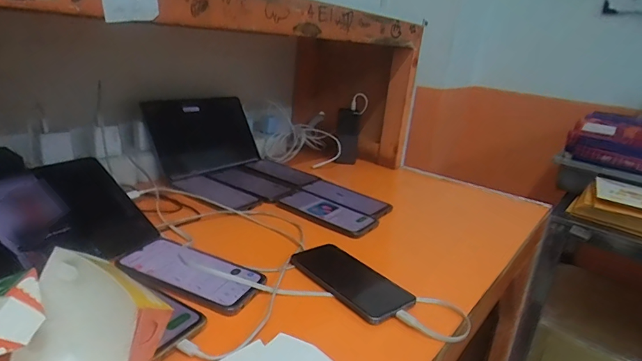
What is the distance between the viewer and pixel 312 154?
1036mm

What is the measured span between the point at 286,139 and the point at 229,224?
45.1 cm

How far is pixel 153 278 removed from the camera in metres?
0.475

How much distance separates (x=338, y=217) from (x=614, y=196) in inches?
21.82

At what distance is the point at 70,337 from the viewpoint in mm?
362

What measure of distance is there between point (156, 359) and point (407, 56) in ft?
2.525

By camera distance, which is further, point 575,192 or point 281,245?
point 575,192

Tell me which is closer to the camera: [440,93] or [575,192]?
[575,192]

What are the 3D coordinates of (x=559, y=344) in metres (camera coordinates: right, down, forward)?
(0.568, 0.390, 0.990)

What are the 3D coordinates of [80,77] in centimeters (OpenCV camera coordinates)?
(-41.6, -17.7, 71.9)

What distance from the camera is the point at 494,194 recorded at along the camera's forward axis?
88.3cm

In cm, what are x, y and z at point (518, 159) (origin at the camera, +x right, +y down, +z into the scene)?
(67.7, -7.4, 142.9)

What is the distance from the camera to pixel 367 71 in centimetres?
97.0

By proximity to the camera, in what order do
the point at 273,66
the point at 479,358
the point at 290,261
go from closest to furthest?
the point at 290,261 → the point at 479,358 → the point at 273,66

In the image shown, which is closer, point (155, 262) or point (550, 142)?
point (155, 262)

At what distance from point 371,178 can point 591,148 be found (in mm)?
479

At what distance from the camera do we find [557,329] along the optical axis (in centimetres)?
99.6

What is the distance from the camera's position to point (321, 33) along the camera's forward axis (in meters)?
0.674

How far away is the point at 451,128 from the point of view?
145.7 cm

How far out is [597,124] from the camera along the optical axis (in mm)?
929

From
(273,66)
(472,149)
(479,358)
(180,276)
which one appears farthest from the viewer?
(472,149)

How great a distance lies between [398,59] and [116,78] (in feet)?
1.880

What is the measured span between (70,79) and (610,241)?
1024mm
